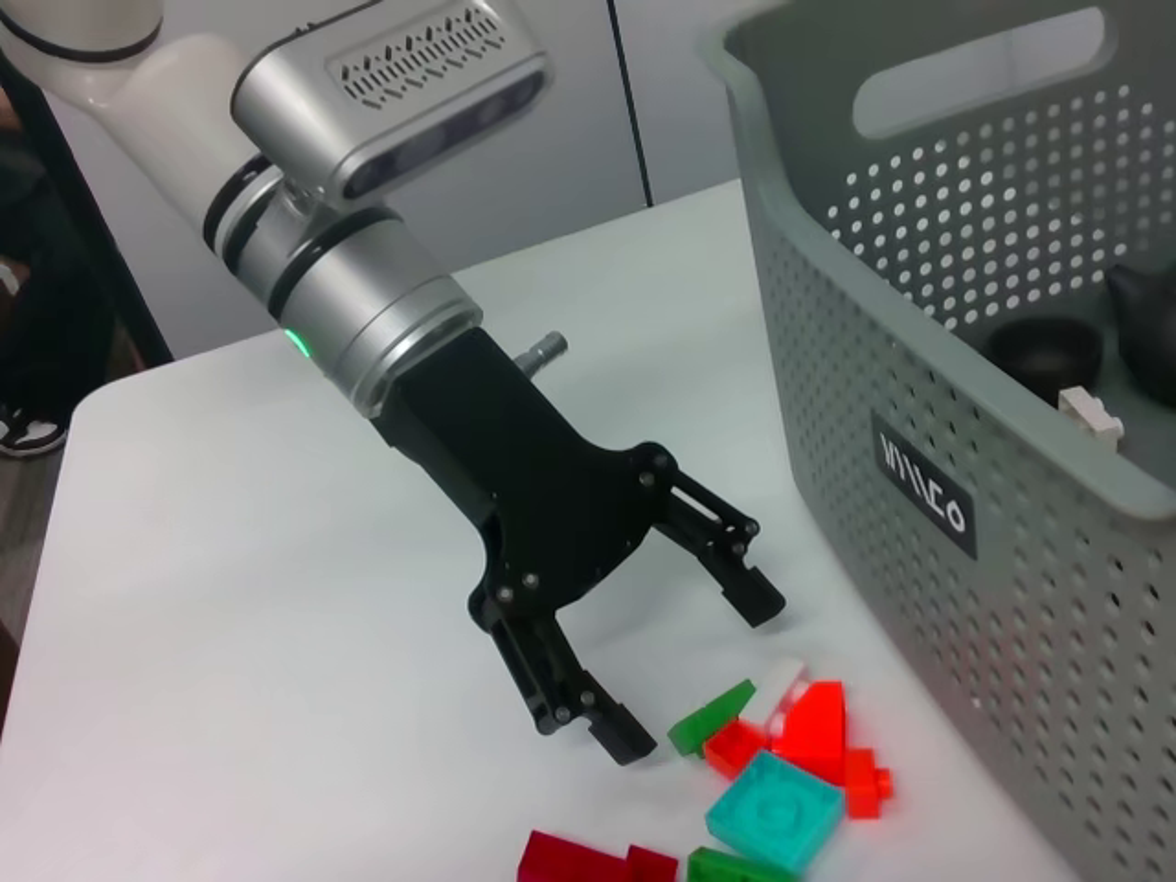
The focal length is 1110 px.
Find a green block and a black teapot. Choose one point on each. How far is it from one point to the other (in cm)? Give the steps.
Green block: at (695, 730), depth ≈ 37.9 cm
Black teapot: at (1145, 298), depth ≈ 46.5 cm
Difference across the image ≈ 24.9 cm
Depth difference = 46.5 − 37.9 = 8.6 cm
Total distance = √(difference across the image² + depth difference²) = √(24.9² + 8.6²) = 26.3 cm
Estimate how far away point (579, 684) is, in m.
0.358
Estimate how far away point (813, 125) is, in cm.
42.8
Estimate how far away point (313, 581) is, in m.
0.511
